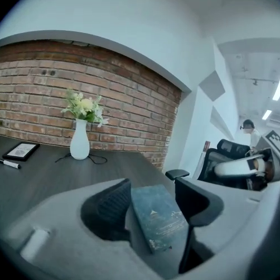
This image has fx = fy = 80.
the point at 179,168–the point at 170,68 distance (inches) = 34.9
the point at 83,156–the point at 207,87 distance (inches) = 45.5
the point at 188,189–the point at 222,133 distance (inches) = 113.2
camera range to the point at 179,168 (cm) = 75.0
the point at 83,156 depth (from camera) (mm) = 415
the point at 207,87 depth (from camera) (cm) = 58.7
